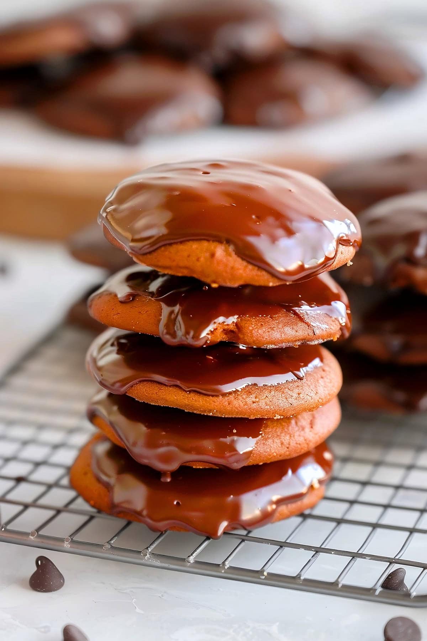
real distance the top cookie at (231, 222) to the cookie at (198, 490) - 7 cm.
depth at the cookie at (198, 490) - 29 cm.
